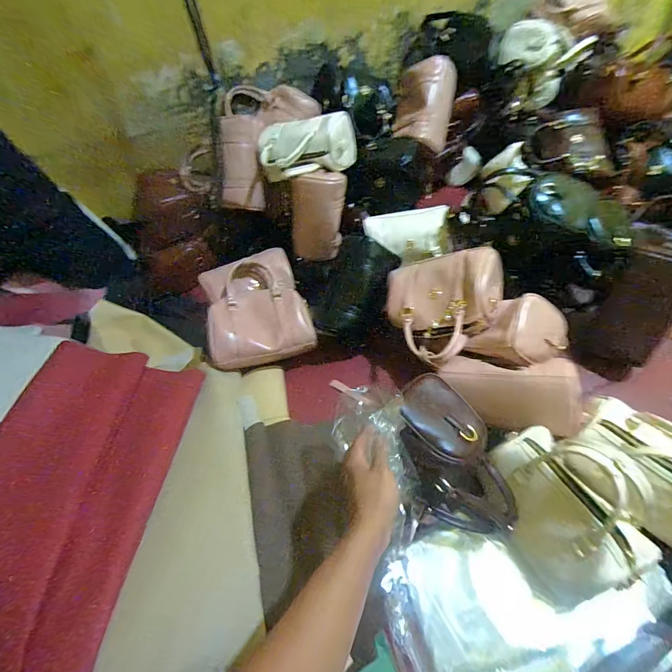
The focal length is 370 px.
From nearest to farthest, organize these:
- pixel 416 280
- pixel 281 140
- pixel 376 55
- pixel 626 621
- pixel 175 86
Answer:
pixel 626 621
pixel 416 280
pixel 281 140
pixel 175 86
pixel 376 55

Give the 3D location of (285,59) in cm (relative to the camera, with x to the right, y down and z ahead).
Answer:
(-14.8, -81.7, 108.8)

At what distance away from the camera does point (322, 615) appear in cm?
35.4

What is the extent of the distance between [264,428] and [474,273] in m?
0.494

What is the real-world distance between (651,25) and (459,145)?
3.834 feet

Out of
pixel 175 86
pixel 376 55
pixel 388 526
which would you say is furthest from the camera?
pixel 376 55

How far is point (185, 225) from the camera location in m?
1.005

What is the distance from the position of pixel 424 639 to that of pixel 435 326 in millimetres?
498

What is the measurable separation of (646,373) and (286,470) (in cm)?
77.0

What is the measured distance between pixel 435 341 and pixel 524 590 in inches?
17.34

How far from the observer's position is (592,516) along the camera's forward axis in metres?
0.482

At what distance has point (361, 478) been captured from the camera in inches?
16.34

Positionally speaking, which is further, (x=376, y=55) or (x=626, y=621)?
(x=376, y=55)

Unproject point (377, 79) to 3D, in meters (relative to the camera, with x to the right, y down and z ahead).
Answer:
(0.137, -0.846, 1.214)

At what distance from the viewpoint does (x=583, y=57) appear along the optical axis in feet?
3.920

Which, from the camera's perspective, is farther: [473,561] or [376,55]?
[376,55]

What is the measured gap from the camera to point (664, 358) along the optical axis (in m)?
0.765

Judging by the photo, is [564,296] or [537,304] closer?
[537,304]

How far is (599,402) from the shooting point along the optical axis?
607 mm

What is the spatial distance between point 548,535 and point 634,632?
178 mm

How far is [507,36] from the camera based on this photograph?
117.5cm

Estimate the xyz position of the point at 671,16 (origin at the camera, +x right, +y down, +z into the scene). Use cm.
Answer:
(139.7, -133.2, 153.8)

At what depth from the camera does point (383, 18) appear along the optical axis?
3.692 feet
